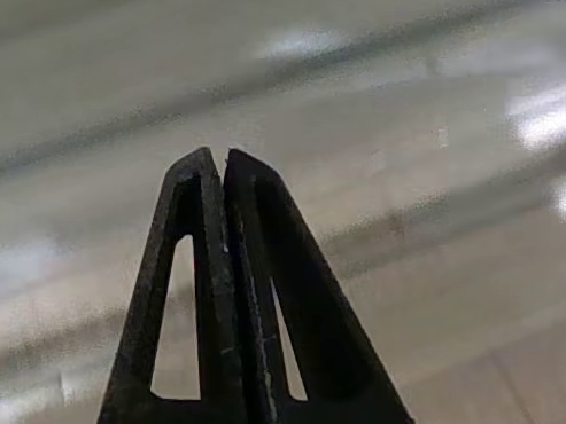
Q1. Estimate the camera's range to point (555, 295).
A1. Depth: 335 millimetres.

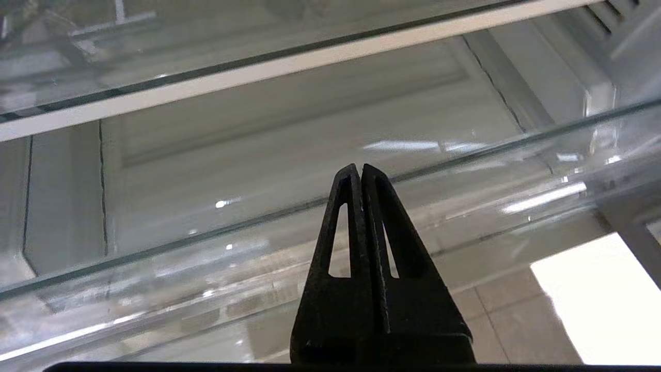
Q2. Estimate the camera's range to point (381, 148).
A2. Depth: 296 millimetres.

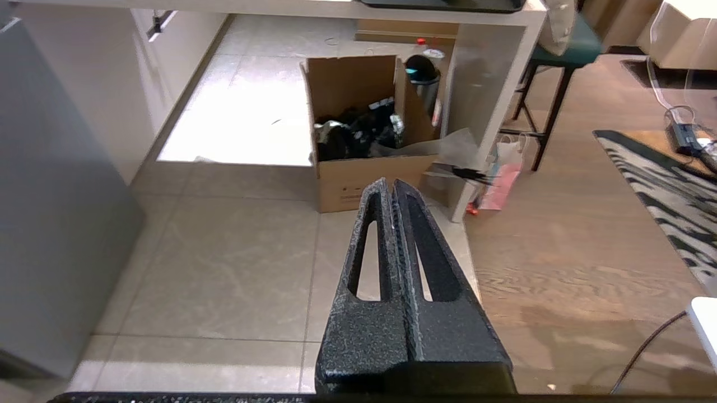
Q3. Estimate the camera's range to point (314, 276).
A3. Depth: 1303 millimetres.

